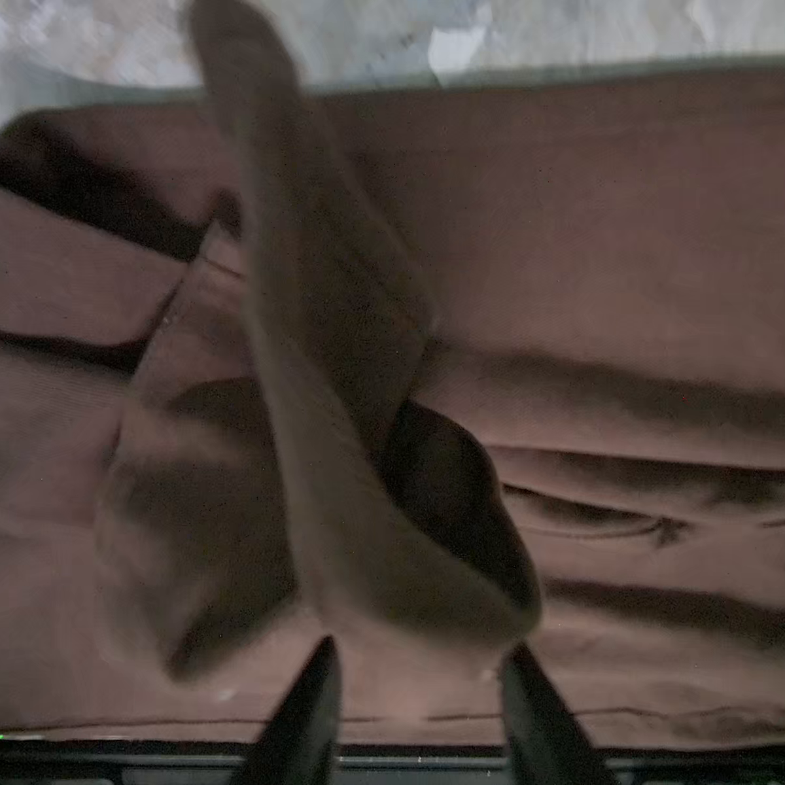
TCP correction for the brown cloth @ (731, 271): right: 0.132 m, up: 0.052 m
